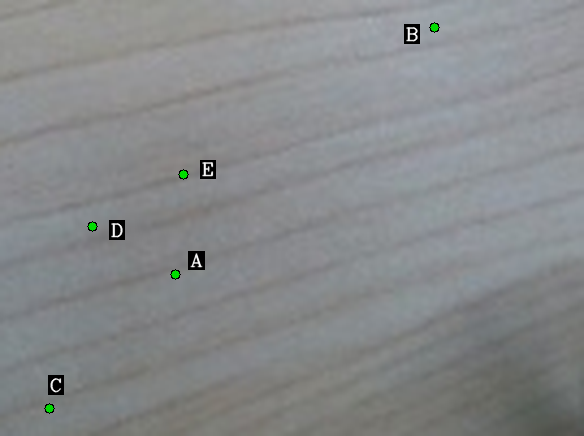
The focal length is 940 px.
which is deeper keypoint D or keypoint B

keypoint B

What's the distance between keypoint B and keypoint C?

2.7 inches

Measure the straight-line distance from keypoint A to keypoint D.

0.4 inches

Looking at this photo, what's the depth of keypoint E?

4.4 inches

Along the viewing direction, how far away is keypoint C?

3.7 inches

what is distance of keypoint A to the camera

4.1 inches

